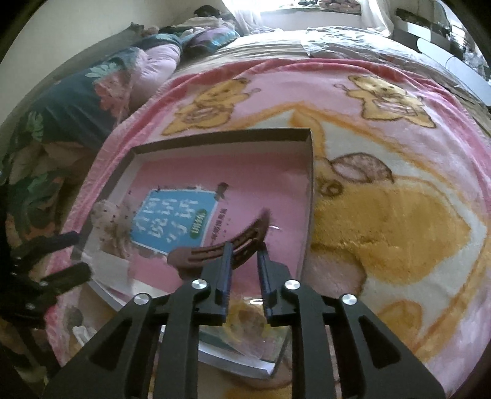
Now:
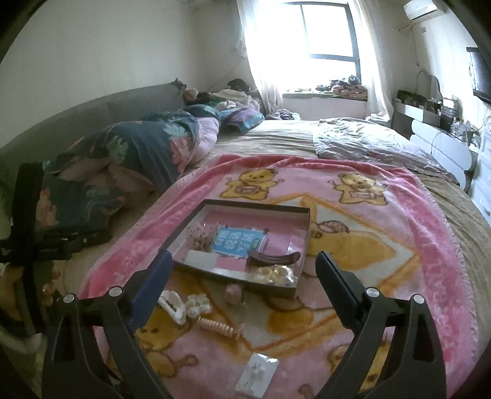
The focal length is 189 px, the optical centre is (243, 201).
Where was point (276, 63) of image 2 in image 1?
out of view
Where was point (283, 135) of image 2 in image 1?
[262, 44]
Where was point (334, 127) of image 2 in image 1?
[327, 33]
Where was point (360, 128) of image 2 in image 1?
[360, 36]
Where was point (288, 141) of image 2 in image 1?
[268, 48]
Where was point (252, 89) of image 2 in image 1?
[223, 12]
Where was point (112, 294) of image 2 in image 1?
on the gripper
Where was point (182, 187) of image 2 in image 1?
[120, 137]
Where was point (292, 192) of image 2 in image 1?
[274, 105]
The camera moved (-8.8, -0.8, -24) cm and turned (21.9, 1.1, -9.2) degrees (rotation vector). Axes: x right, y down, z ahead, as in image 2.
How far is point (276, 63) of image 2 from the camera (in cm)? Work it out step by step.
In image 1: out of view, so can't triangulate
Depth by eye: about 226.6 cm
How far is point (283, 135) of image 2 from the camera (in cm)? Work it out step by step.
In image 1: (262, 44)
Lens distortion: too large to triangulate
Depth by eye: about 119.5 cm
